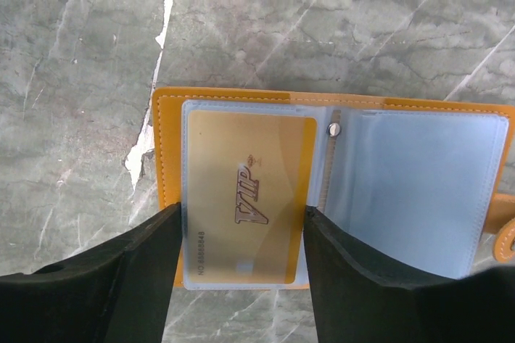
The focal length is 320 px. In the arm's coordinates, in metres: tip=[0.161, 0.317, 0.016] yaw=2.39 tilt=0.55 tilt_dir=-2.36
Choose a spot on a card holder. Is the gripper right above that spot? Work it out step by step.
Card holder: at (402, 236)
Where the gripper would land: (241, 212)
Error right in the picture ≈ 0.078 m
Error up in the picture ≈ -0.012 m
Picture right, in the arm's axes = (cos(yaw), sin(yaw)) = (cos(2.39), sin(2.39)) = (-0.731, 0.683)
Picture up, in the arm's axes = (-sin(yaw), cos(yaw)) = (-0.683, -0.731)
Move = error right · picture right + error up · picture up = 0.078 · (-0.731, 0.683) + (-0.012) · (-0.683, -0.731) = (-0.049, 0.062) m
Goal = tip + move = (0.161, 0.317) + (-0.049, 0.062) = (0.112, 0.379) m
Distance to move = √((-0.049)² + 0.062²) = 0.079 m
Lined up (within 0.02 m)? 0.079 ≥ 0.02, so no
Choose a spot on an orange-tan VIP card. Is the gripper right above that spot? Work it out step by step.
Orange-tan VIP card: at (246, 146)
Where the gripper would land: (241, 212)
Error right in the picture ≈ 0.003 m
Error up in the picture ≈ 0.033 m
Picture right, in the arm's axes = (cos(yaw), sin(yaw)) = (cos(2.39), sin(2.39)) = (-0.731, 0.683)
Picture up, in the arm's axes = (-sin(yaw), cos(yaw)) = (-0.683, -0.731)
Move = error right · picture right + error up · picture up = 0.003 · (-0.731, 0.683) + 0.033 · (-0.683, -0.731) = (-0.025, -0.022) m
Goal = tip + move = (0.161, 0.317) + (-0.025, -0.022) = (0.136, 0.295) m
Distance to move = √((-0.025)² + (-0.022)²) = 0.033 m
Lined up (within 0.02 m)? 0.033 ≥ 0.02, so no
